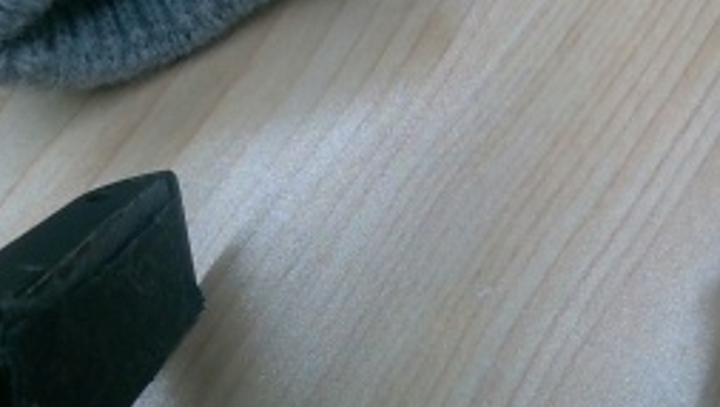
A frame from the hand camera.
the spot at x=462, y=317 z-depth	9 centimetres.
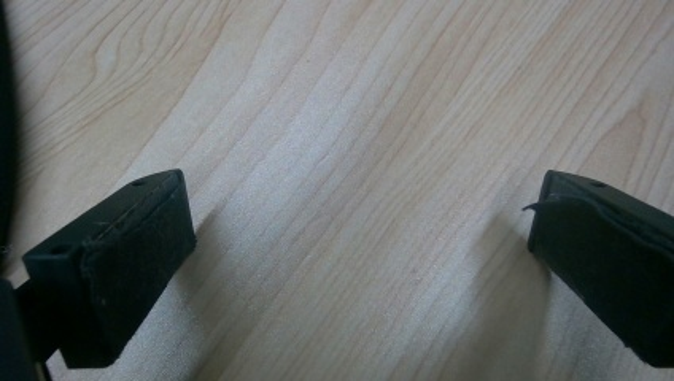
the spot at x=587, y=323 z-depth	9 centimetres.
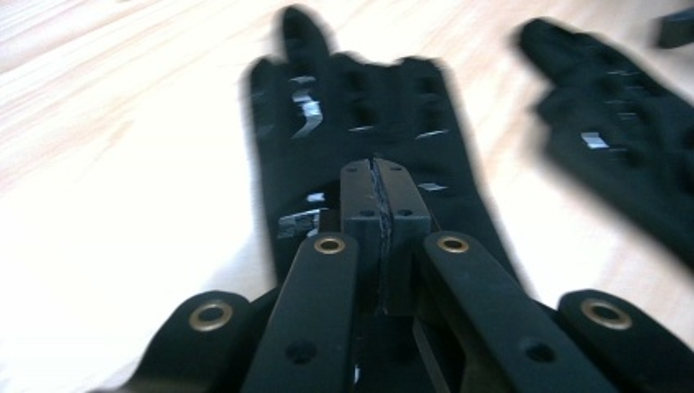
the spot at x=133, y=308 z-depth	12 centimetres.
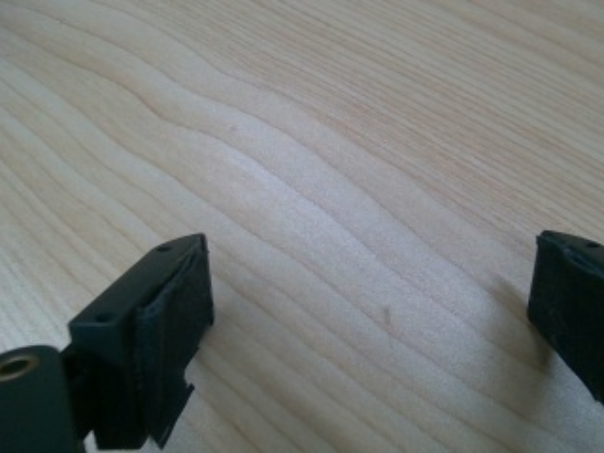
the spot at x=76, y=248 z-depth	12 centimetres.
